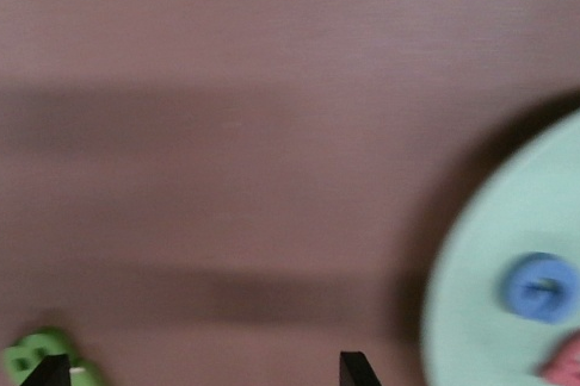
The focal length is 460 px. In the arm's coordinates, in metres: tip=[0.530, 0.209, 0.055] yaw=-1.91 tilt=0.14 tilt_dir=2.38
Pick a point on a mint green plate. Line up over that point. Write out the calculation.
Mint green plate: pixel (547, 203)
Going straight down, the gripper lands at: (218, 288)
Gap right in the image ~ 0.145 m
Gap up in the image ~ 0.044 m
Image right, in the arm's axes = (cos(yaw), sin(yaw)) = (cos(-1.91), sin(-1.91)) = (-0.333, -0.943)
Image up, in the arm's axes = (-sin(yaw), cos(yaw)) = (0.943, -0.333)
Move = gap right * image right + gap up * image up = 0.145 * (-0.333, -0.943) + 0.044 * (0.943, -0.333) = (-0.007, -0.151) m
Target = tip + move = (0.530, 0.209) + (-0.007, -0.151) = (0.523, 0.058) m
Distance to move = sqrt((-0.007)**2 + (-0.151)**2) = 0.151 m
Already lined up (within 0.02 m)? 0.151 >= 0.02, so no
